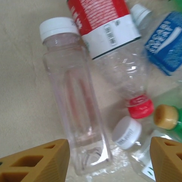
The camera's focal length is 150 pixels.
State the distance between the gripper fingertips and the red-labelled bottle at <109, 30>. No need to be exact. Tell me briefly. Measured from the fingertips, the red-labelled bottle at <109, 30> is 0.10 meters away.
